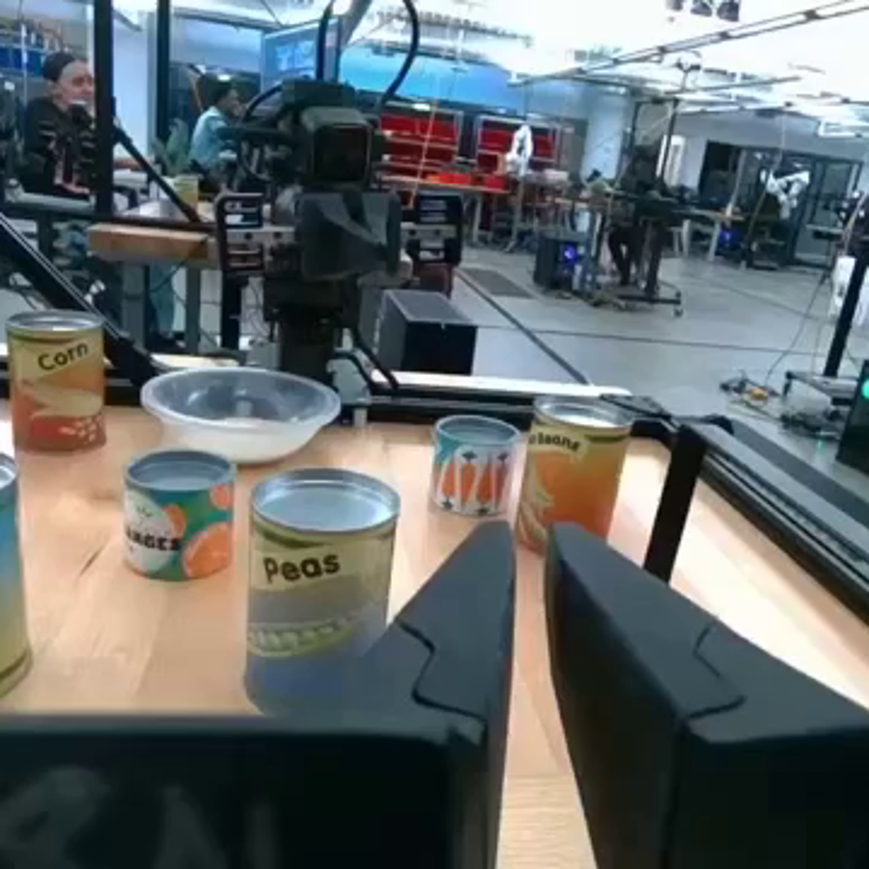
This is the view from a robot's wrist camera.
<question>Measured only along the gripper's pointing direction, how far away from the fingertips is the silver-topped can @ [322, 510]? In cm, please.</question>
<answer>~21.1 centimeters</answer>
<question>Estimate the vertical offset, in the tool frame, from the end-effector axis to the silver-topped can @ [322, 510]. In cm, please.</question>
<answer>9.7 centimeters down</answer>
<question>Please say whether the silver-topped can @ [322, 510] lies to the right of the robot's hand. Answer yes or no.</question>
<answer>no</answer>
